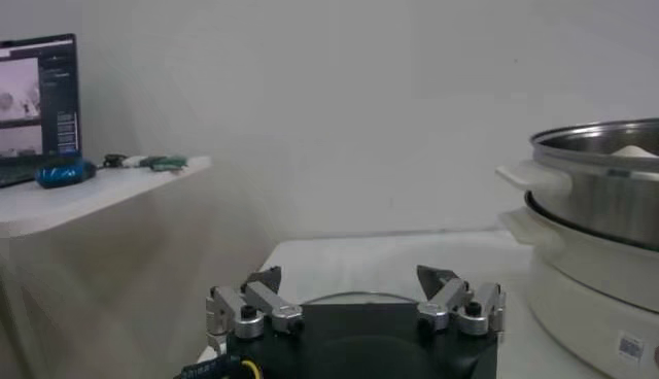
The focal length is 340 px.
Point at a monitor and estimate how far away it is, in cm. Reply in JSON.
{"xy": [39, 103], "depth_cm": 63.5}
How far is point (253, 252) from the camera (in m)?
0.77
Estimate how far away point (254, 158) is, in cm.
71.4
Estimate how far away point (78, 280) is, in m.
0.85
